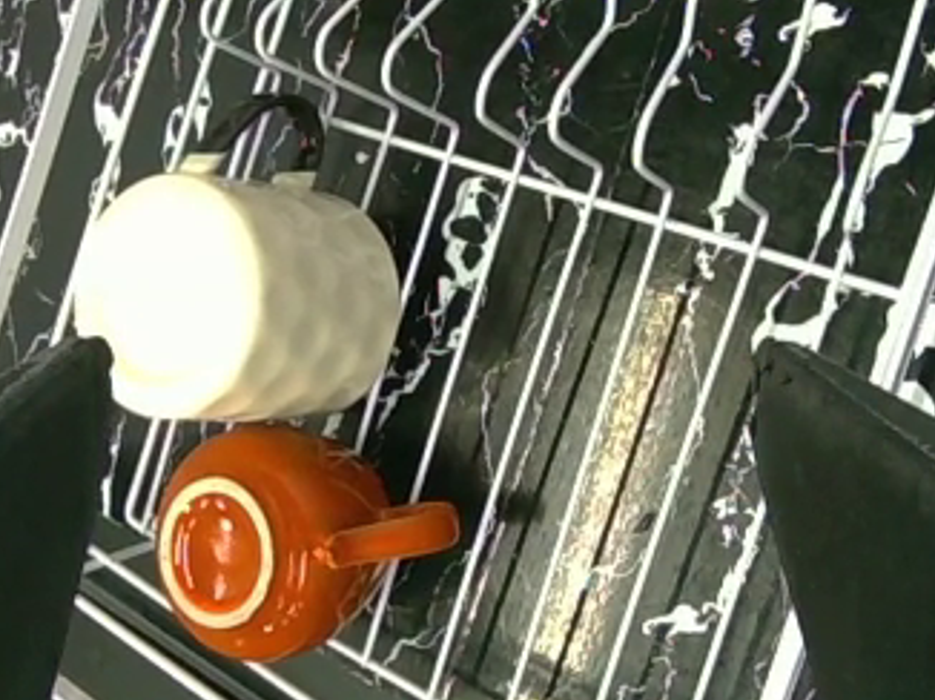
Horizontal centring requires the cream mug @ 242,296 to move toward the right.
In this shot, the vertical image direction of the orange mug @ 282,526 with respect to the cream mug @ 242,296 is down.
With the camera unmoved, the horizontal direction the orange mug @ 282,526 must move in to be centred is right.
